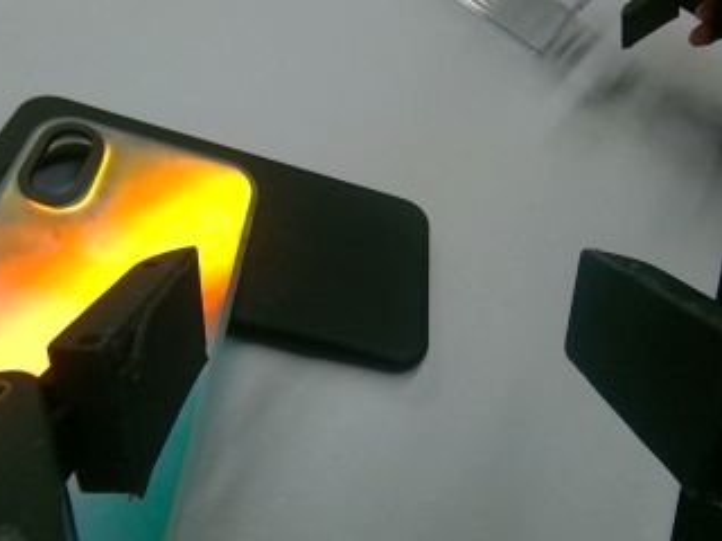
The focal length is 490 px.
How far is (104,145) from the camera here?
0.154m

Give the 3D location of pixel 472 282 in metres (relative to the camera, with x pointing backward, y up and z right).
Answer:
(-0.211, -0.005, 0.047)

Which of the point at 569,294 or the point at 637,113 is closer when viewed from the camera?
the point at 569,294

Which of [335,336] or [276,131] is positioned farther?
[276,131]

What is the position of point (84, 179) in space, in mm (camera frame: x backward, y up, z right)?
(-146, 28, -85)

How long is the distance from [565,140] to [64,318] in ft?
0.898

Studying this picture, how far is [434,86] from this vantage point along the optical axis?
278mm

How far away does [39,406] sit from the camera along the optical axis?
61mm

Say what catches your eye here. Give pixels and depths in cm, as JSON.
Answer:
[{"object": "black phone case", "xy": [332, 271], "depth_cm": 17.8}, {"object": "iridescent phone case", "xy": [50, 280], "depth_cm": 13.1}]

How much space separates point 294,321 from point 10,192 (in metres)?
0.094

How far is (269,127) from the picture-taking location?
0.721 feet

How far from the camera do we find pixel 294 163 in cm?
21.3

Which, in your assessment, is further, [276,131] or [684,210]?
[684,210]

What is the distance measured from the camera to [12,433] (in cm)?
5.6

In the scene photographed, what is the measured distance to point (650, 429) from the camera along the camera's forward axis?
0.083 meters

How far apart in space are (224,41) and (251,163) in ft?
0.301

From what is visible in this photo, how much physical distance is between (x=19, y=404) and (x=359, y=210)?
0.492ft

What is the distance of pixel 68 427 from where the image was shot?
0.065m
